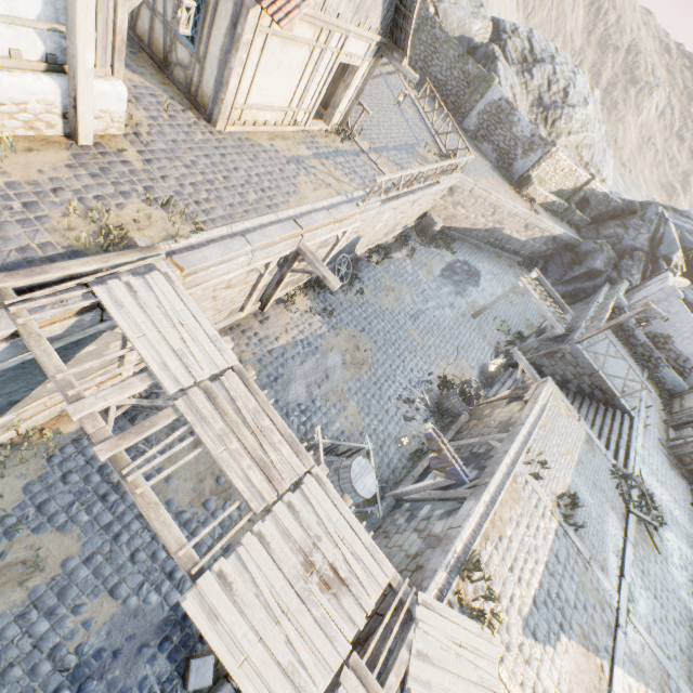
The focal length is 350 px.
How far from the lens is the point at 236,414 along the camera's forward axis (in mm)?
5375

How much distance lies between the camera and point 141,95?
8180 millimetres

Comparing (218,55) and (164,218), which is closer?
(164,218)

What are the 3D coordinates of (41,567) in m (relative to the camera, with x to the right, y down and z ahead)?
(-5.20, 3.77, 5.91)

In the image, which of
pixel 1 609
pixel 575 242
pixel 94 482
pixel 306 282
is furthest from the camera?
pixel 575 242

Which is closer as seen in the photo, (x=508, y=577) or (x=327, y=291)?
(x=508, y=577)

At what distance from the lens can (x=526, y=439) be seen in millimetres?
9641

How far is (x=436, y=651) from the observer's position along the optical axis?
5238 millimetres

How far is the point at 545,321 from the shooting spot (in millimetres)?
23156

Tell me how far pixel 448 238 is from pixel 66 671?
23.2 metres

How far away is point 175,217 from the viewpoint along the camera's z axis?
6949 millimetres

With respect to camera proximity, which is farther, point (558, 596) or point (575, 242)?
point (575, 242)

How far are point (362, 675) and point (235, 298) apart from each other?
7966 millimetres

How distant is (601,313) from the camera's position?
1709cm

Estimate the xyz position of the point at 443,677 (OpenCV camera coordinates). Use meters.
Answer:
(1.43, 4.89, 5.12)

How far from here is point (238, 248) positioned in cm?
725

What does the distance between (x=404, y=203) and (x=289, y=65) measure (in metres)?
6.27

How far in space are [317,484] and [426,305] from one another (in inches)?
497

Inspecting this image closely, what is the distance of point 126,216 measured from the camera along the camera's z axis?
250 inches

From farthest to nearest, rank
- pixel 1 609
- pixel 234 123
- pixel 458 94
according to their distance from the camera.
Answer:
pixel 458 94, pixel 234 123, pixel 1 609

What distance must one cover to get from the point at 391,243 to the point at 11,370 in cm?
1573

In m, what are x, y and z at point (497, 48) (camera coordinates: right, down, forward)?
(11.39, -22.49, 26.12)

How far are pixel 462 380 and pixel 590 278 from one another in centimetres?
1784
